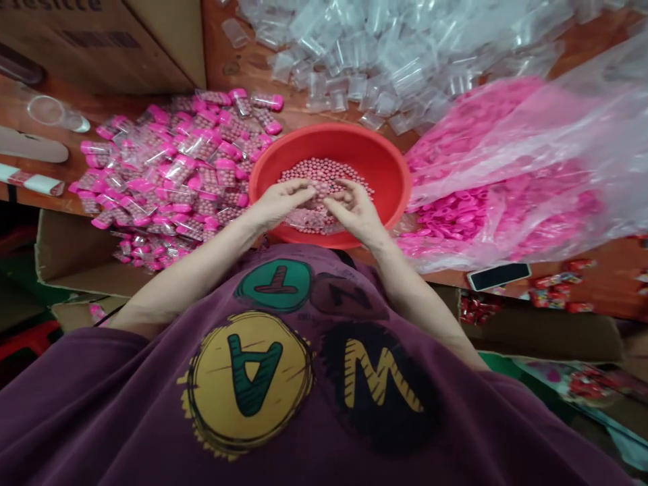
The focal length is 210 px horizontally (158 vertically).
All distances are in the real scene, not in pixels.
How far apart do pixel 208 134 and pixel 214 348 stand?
45.0cm

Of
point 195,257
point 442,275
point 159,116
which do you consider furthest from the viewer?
point 442,275

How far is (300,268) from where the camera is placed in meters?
0.24

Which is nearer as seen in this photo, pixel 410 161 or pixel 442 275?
pixel 410 161

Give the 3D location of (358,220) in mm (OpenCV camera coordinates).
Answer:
(51, -46, 333)

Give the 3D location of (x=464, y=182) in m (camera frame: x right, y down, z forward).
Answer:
(0.274, -0.159, 0.464)

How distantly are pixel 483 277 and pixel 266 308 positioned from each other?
8.470 ft

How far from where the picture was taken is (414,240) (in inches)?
23.56

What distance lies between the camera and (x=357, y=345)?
0.17 metres

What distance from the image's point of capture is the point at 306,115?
485 mm

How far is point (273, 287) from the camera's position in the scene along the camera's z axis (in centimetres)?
20.2

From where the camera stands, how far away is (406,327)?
8.76 inches

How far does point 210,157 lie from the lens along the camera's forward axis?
1.305 feet

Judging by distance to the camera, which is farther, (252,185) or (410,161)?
(410,161)

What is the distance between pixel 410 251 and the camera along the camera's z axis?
615 mm

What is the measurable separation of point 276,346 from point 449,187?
49.7 centimetres

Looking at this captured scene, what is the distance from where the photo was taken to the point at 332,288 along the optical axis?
259 millimetres

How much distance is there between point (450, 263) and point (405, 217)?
7.55 inches

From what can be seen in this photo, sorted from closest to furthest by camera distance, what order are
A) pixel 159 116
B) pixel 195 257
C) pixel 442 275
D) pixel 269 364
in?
pixel 269 364
pixel 195 257
pixel 159 116
pixel 442 275

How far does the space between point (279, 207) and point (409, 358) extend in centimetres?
25.7

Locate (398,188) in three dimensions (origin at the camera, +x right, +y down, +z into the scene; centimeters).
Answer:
(15.3, -15.2, 47.2)

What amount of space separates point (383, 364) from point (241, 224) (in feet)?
0.82

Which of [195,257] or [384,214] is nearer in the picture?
[195,257]
